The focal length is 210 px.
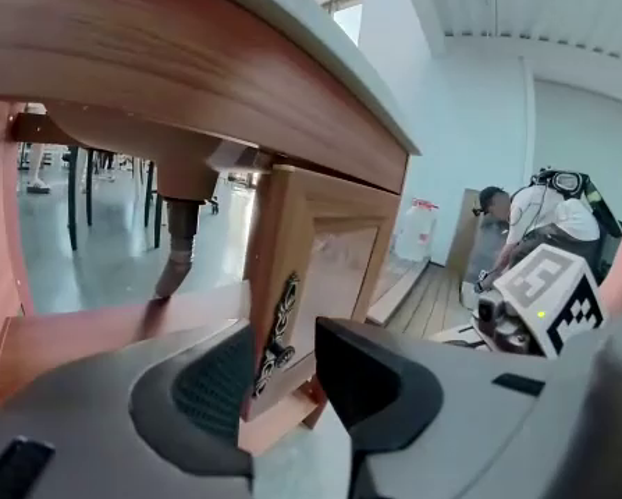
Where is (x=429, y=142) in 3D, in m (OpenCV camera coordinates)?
(1.480, -1.231, 2.224)

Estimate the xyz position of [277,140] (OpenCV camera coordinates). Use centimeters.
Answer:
(-1.9, -6.6, 11.5)

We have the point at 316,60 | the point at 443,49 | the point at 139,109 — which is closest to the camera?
the point at 139,109

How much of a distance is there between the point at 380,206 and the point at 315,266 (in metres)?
0.145

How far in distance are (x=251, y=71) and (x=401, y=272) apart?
1.592 m

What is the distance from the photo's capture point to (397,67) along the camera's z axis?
218.8 centimetres

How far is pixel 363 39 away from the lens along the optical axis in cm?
232.7

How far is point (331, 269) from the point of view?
24.2cm

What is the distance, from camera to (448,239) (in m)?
2.285

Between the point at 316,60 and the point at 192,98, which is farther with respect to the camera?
the point at 316,60

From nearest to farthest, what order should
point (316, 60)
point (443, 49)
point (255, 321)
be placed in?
point (316, 60), point (255, 321), point (443, 49)

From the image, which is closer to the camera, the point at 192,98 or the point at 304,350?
the point at 192,98

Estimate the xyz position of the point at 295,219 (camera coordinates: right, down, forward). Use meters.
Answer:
(-0.011, -0.022, 0.152)

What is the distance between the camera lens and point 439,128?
6.954ft

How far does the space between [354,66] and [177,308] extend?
16.15 inches

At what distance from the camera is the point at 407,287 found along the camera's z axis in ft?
4.063

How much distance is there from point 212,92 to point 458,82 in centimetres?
317.6

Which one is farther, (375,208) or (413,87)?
(413,87)

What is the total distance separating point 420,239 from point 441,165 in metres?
1.103

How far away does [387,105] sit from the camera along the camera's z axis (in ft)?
0.590

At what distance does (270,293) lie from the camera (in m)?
0.160

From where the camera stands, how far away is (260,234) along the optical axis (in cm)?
14.6

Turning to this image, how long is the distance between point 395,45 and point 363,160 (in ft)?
11.615
